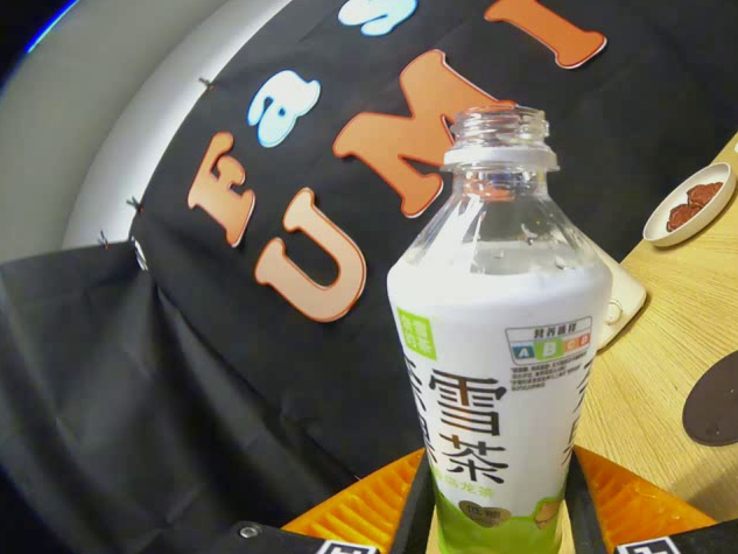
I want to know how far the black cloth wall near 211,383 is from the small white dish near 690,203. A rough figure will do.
118 cm

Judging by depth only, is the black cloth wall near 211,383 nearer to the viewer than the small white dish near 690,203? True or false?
false

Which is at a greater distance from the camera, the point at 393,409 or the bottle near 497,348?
the point at 393,409

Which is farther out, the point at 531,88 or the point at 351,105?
the point at 351,105

